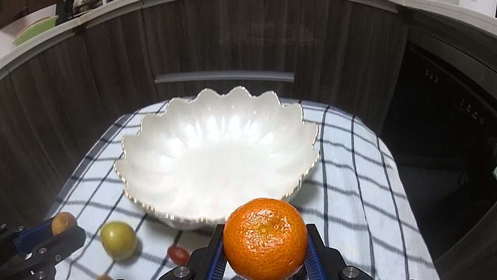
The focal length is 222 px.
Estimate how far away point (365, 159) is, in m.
0.341
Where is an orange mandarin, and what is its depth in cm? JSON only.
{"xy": [264, 241], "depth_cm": 9.2}
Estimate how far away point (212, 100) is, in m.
0.385
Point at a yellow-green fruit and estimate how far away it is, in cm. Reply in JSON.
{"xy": [118, 239], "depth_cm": 19.6}
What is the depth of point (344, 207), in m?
0.275
